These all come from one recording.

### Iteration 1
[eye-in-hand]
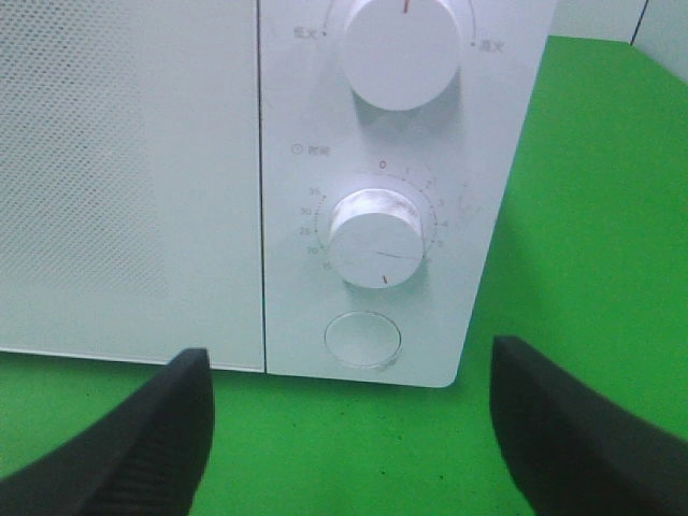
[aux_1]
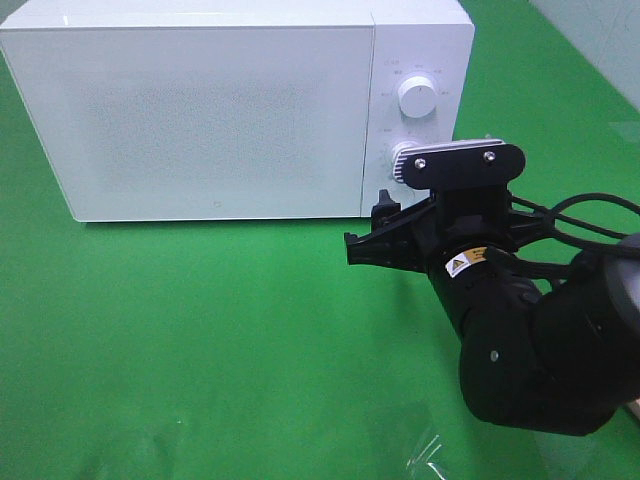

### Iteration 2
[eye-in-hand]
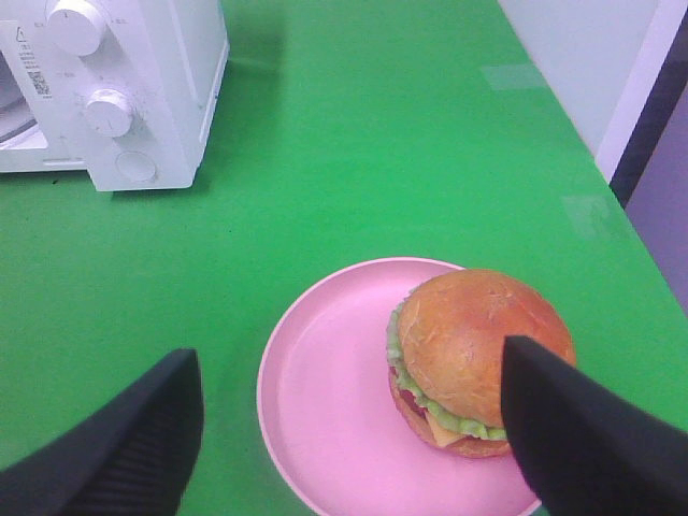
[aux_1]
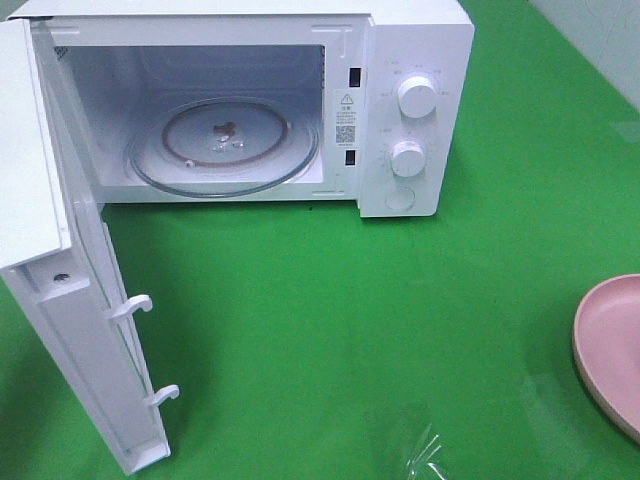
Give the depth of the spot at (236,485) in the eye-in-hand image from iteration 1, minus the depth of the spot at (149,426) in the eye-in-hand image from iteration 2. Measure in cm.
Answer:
14.3 cm.
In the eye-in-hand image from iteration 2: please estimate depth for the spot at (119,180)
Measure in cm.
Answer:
~51.0 cm.
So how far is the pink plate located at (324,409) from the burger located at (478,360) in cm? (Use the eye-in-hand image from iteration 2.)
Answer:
~13.1 cm.
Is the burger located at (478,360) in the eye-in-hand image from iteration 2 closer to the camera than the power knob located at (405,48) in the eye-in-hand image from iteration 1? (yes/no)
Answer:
No.
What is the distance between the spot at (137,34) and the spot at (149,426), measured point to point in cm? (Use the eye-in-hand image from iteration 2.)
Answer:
~39.0 cm.
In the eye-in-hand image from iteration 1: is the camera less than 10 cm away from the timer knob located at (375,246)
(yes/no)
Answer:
No.
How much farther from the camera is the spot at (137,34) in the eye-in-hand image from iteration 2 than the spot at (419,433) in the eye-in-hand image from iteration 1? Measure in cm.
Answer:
14.9 cm.
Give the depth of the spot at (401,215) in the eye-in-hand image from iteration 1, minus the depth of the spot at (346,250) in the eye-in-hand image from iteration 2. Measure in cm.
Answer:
-29.0 cm.
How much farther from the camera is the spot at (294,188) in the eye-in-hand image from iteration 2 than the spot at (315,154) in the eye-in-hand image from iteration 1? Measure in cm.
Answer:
34.3 cm.
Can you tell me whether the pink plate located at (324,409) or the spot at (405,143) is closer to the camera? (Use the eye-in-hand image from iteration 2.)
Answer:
The pink plate located at (324,409).
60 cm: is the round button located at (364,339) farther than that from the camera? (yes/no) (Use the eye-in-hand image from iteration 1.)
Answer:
No.
